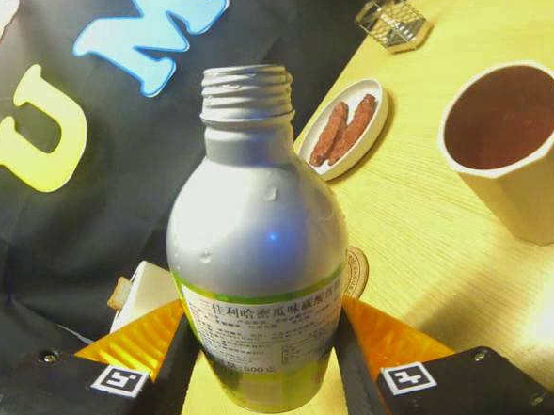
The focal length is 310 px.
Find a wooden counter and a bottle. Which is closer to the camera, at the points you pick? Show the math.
Wooden counter: at (502, 278), depth ≈ 16.4 cm
Bottle: at (258, 249), depth ≈ 8.2 cm
Compare the depths: 8.2 < 16.4
Closer: bottle
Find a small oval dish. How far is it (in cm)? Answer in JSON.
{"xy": [345, 127], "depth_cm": 49.6}
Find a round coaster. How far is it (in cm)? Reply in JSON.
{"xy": [356, 270], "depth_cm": 29.6}
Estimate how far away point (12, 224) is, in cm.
63.1
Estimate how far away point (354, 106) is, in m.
0.517
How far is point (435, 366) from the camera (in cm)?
6.5
